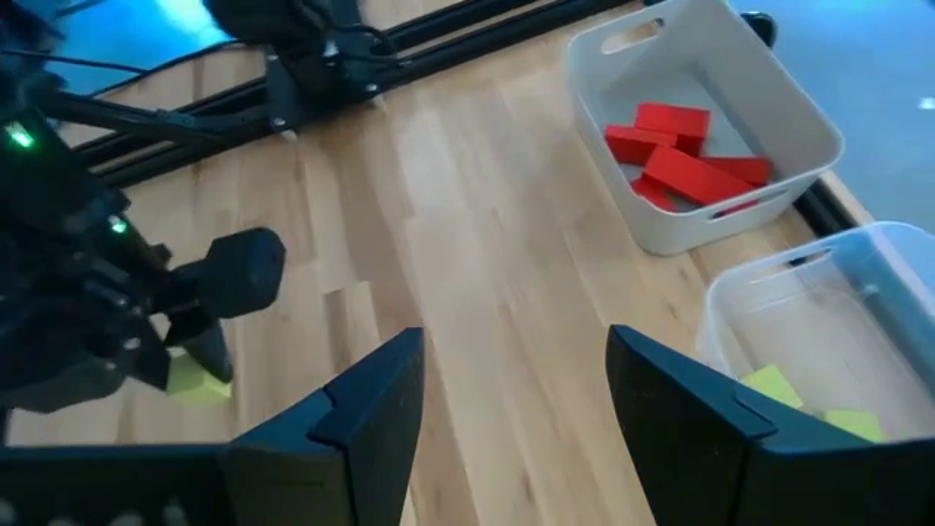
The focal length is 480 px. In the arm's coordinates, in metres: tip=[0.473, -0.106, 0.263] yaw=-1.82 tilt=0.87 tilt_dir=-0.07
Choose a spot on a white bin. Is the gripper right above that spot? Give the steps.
White bin: at (796, 108)
Spot straight below the gripper: (565, 462)
Error right in the image ≈ 0.189 m
Error up in the image ≈ 0.228 m
Image right, in the arm's axes = (cos(yaw), sin(yaw)) = (cos(-1.82), sin(-1.82)) = (-0.247, -0.969)
Image up, in the arm's axes = (-sin(yaw), cos(yaw)) = (0.969, -0.247)
Move = error right × image right + error up × image up = 0.189 × (-0.247, -0.969) + 0.228 × (0.969, -0.247) = (0.174, -0.239) m
Target = tip + move = (0.473, -0.106) + (0.174, -0.239) = (0.647, -0.345) m
Distance to move = √(0.174² + (-0.239)²) = 0.296 m
Lined up (within 0.02 m)? 0.296 ≥ 0.02, so no
